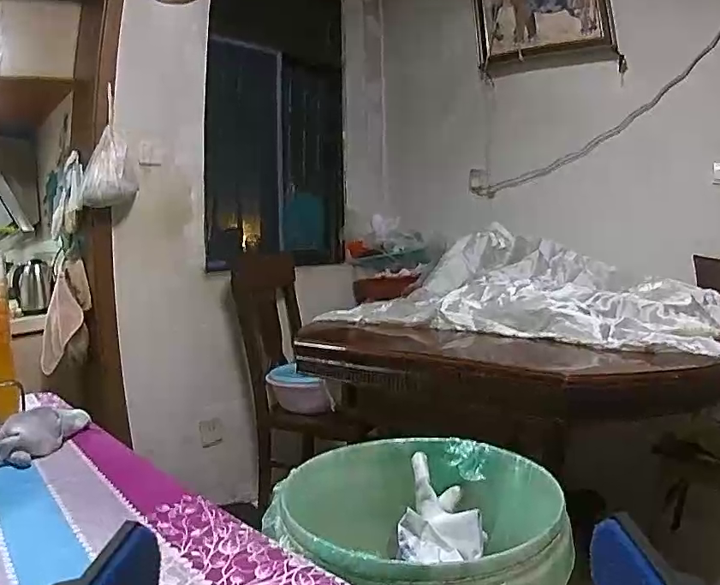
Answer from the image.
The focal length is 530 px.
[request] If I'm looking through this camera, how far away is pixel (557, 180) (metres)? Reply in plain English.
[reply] Around 1.92 m.
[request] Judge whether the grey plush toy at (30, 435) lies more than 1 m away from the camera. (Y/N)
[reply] N.
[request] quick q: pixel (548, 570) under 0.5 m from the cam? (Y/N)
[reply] Y.
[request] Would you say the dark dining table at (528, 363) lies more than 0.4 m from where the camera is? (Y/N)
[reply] Y.
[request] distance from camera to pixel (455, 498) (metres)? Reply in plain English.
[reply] Pixel (455, 498) sits about 0.50 m away.
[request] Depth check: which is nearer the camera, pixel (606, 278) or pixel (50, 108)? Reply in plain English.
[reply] The nearer one is pixel (606, 278).
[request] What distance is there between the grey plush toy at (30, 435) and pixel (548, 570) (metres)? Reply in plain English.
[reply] Approximately 0.53 m.
